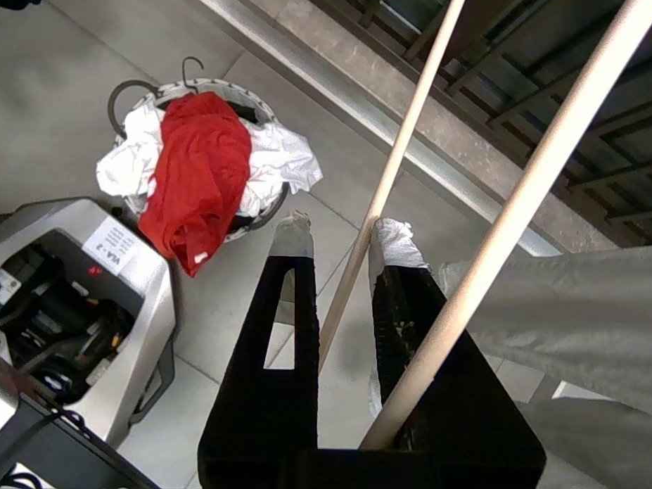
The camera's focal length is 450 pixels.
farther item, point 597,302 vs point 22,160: Point 22,160.
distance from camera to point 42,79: 129 cm.
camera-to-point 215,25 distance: 138 cm.
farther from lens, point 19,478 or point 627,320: Point 627,320.
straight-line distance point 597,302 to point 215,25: 128 cm.
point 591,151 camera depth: 108 cm.
